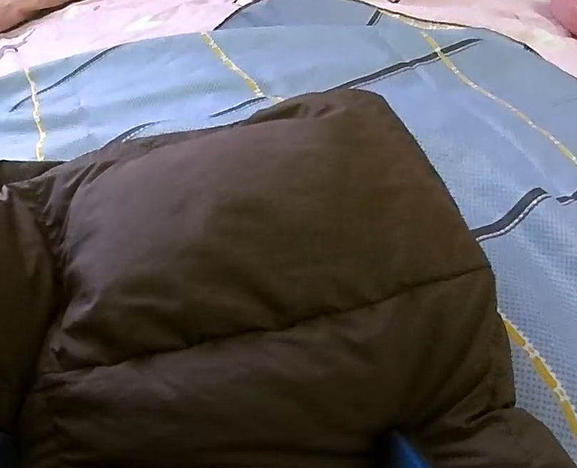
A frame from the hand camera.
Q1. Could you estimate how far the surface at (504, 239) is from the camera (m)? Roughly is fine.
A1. 0.19 metres

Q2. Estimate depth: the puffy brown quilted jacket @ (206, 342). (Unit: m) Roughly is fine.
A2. 0.09 metres

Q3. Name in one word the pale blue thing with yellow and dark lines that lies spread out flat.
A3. Fabric

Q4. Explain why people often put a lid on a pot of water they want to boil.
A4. A lid traps heat and steam, so the water boils sooner.

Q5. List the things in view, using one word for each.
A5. Jacket, bedding

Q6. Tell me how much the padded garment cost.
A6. I can't tell what the garment cost from a photo.

